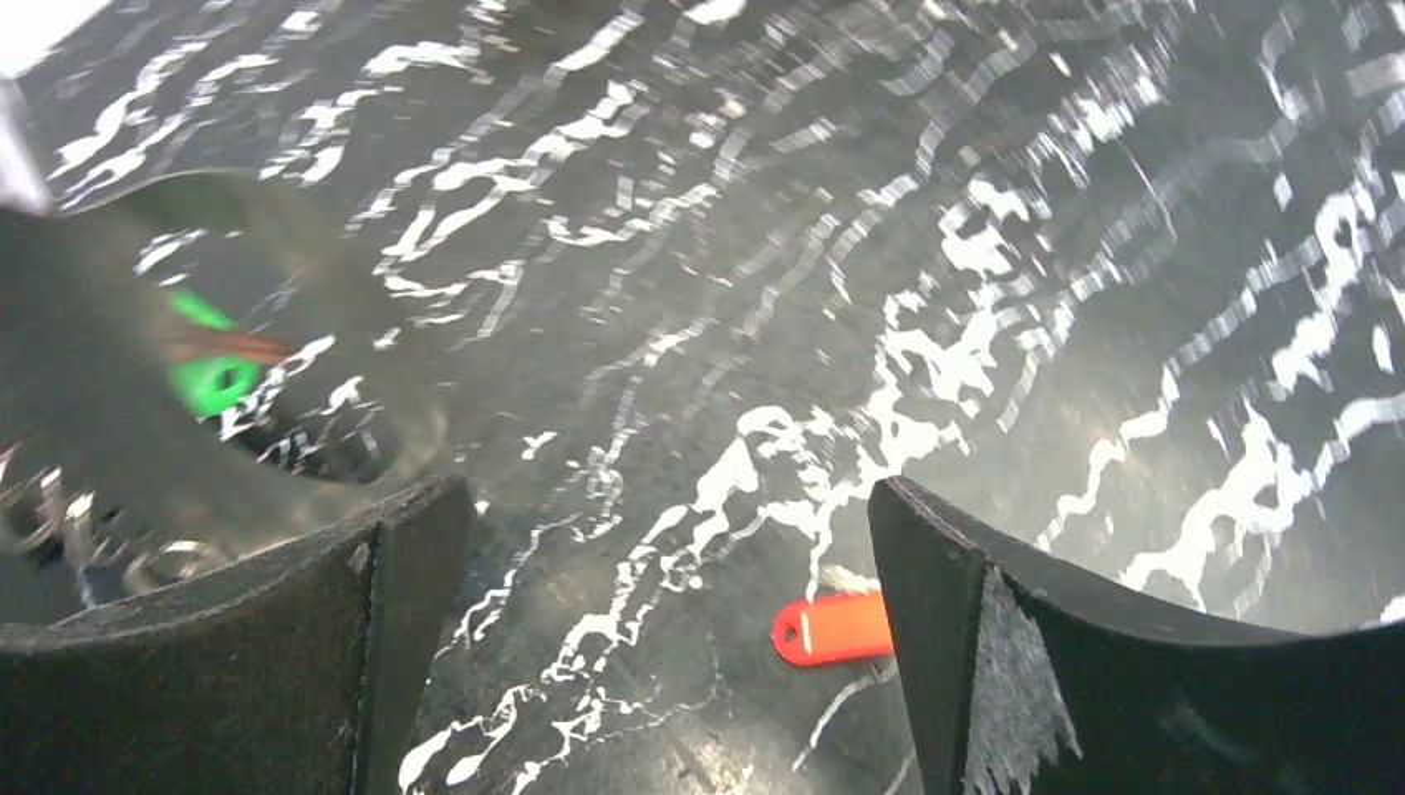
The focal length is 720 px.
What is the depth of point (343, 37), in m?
0.432
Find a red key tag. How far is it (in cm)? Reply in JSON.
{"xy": [827, 630], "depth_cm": 24.6}
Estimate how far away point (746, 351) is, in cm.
29.9
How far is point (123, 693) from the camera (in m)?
0.059
